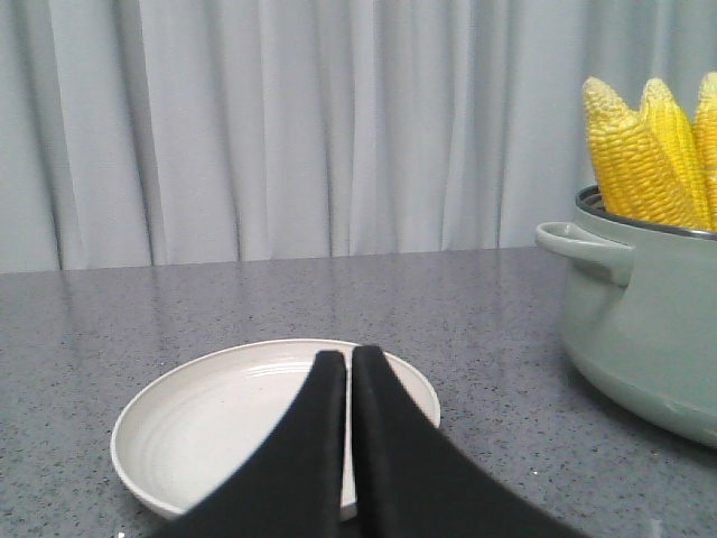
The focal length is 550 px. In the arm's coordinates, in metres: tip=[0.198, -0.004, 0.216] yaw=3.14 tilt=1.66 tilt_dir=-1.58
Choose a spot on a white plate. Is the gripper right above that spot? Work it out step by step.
White plate: pixel (199, 419)
Going straight down, the gripper lands: below the image
Error right in the image ≈ -0.096 m
Error up in the image ≈ 0.214 m
Image right, in the arm's axes = (cos(yaw), sin(yaw)) = (cos(3.14), sin(3.14)) = (-1.000, 0.002)
Image up, in the arm's axes = (-sin(yaw), cos(yaw)) = (-0.002, -1.000)
Move = error right · image right + error up · image up = -0.096 · (-1.000, 0.002) + 0.214 · (-0.002, -1.000) = (0.096, -0.214) m
Target = tip + move = (0.198, -0.004) + (0.096, -0.214) = (0.294, -0.218) m
Distance to move = √(0.096² + (-0.214)²) = 0.235 m
Lined up (within 0.02 m)? 0.235 ≥ 0.02, so no
